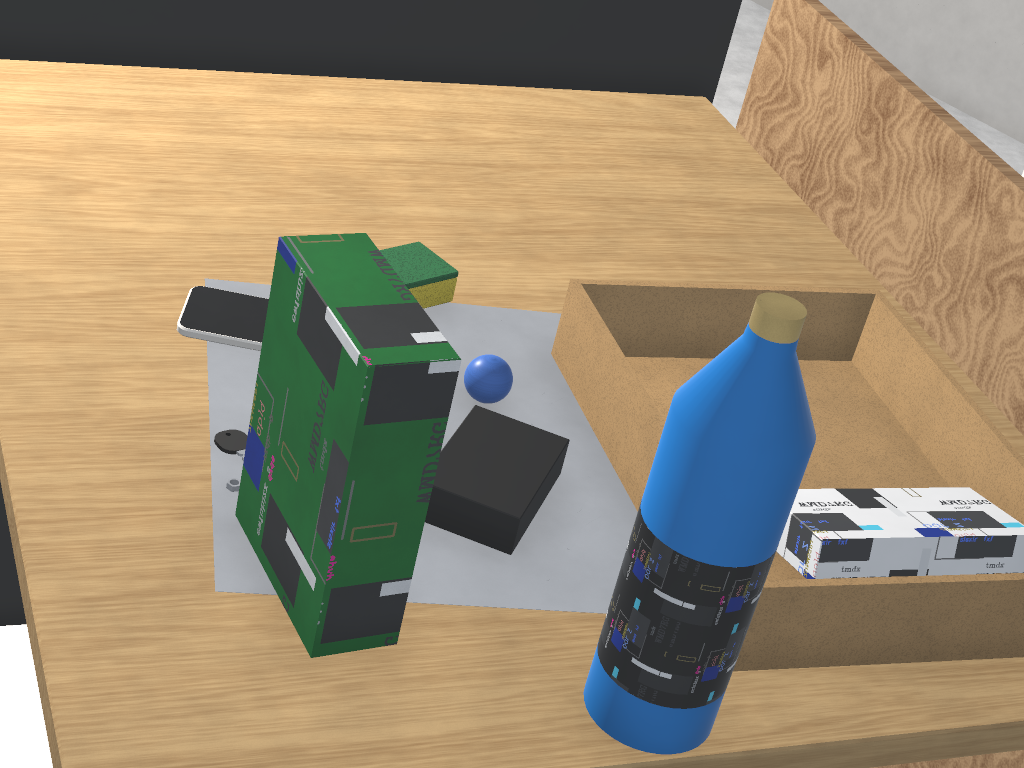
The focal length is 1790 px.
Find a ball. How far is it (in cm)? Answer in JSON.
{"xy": [488, 379], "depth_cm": 142.5}
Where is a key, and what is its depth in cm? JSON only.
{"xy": [231, 442], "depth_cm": 132.6}
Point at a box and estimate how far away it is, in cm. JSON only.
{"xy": [899, 533], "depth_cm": 130.6}
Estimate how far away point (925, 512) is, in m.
1.355
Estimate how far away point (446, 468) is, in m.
1.302
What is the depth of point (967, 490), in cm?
141.5
